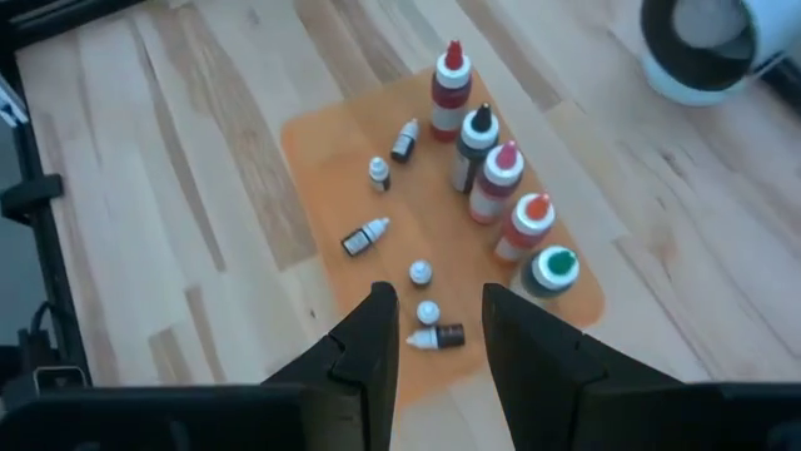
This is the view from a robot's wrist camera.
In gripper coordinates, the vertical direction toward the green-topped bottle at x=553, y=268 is down.
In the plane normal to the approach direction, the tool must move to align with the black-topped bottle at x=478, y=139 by 0.047 m right and 0.010 m up.
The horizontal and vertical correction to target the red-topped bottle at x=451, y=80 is 0.029 m right and 0.052 m up.
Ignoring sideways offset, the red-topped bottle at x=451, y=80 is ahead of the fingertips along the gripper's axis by 0.257 m.
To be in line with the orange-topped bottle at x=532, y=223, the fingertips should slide 0.080 m right.
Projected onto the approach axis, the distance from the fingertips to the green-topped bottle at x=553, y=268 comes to 0.153 m.
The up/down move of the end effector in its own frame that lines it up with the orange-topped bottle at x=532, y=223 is 0.041 m down.
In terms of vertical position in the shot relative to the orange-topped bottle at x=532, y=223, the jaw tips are further down.
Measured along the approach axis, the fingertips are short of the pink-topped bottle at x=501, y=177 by 0.197 m.
